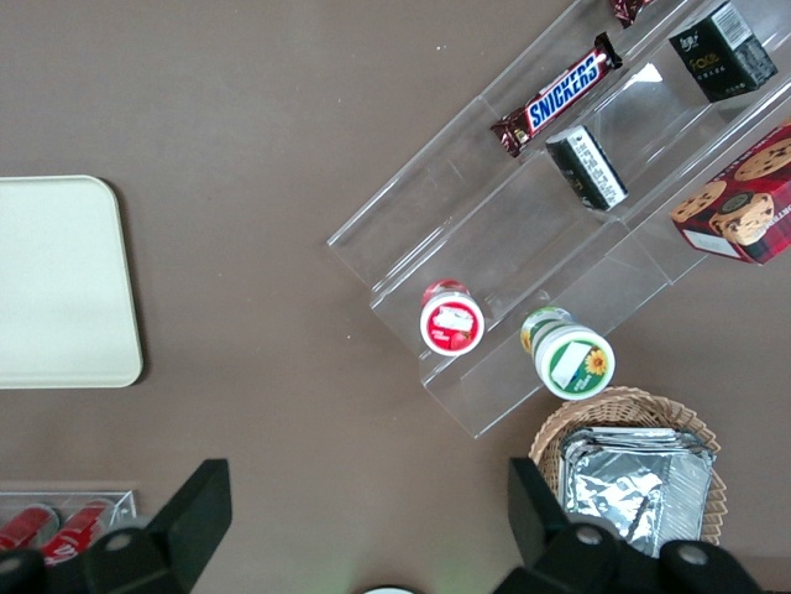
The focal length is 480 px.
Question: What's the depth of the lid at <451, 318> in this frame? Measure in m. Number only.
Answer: 0.409

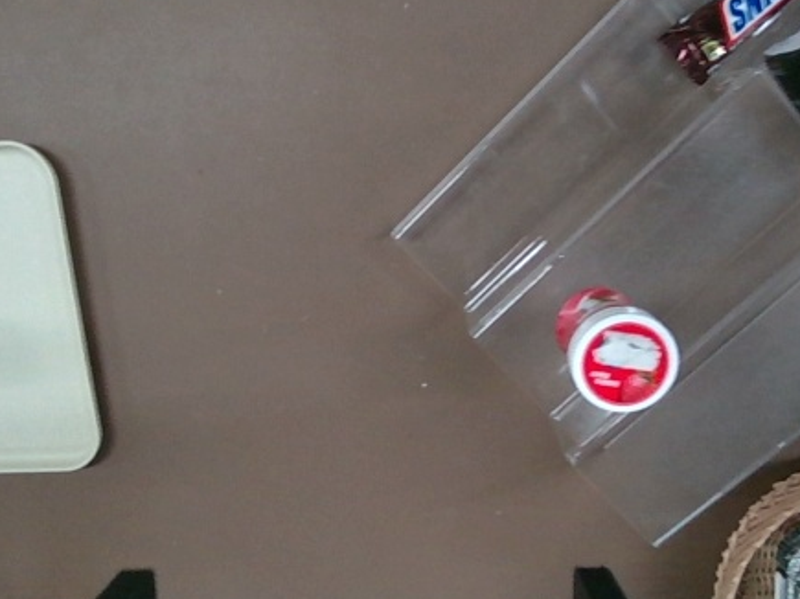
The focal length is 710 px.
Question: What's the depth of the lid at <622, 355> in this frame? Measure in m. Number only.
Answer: 0.364

